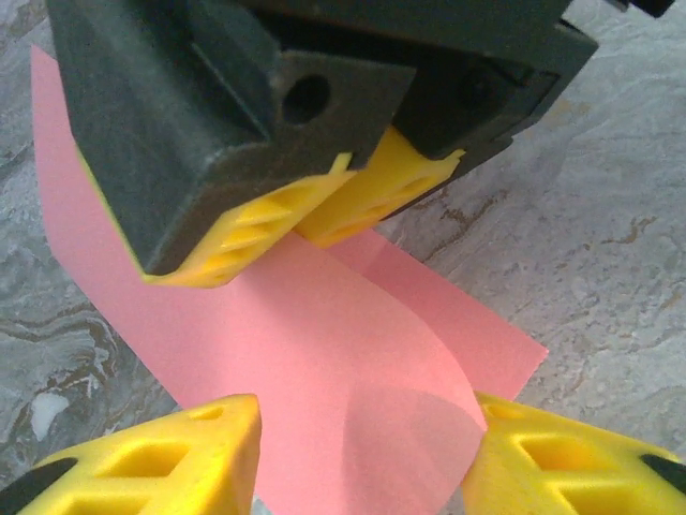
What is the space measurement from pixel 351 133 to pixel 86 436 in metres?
0.19

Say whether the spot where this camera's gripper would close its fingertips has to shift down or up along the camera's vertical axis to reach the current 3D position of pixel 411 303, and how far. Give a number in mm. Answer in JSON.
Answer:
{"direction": "up", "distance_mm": 20}

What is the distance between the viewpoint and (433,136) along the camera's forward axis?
7.3 centimetres

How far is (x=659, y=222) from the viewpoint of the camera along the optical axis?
0.12 m

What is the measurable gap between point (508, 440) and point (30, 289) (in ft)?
0.75

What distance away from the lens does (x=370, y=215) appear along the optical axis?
96 mm

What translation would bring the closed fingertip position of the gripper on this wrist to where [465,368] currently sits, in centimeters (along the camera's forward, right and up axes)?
(4.0, 3.6, 0.0)

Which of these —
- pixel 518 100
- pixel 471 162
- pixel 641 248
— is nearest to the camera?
pixel 518 100

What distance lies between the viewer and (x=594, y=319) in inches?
4.92

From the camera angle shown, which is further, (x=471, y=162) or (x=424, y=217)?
(x=424, y=217)

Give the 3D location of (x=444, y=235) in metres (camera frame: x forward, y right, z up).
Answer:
(0.145, 0.033, 0.008)

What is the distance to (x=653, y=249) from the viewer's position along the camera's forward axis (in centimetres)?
12.4

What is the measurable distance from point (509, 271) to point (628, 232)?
3.7 centimetres

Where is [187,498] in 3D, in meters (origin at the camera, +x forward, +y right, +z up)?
(0.057, -0.022, -0.033)

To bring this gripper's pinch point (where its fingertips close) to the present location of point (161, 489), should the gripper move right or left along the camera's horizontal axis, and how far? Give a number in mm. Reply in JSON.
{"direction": "left", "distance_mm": 27}

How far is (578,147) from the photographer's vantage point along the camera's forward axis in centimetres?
13.8

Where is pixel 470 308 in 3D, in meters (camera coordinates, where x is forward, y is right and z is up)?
(0.137, 0.040, -0.016)

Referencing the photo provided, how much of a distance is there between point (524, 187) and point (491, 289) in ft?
0.12

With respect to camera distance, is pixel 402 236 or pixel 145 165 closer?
pixel 145 165

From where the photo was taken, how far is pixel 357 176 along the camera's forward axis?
8.5cm

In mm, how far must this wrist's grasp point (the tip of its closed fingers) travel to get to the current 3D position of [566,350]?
72

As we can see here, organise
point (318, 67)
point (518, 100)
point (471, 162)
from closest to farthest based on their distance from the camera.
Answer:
1. point (318, 67)
2. point (518, 100)
3. point (471, 162)

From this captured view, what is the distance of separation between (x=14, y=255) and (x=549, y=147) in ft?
0.83

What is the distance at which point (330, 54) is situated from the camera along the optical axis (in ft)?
0.14

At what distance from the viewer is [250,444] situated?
0.283ft

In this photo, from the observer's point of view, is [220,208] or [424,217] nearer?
[220,208]

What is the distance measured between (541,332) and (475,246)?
0.03m
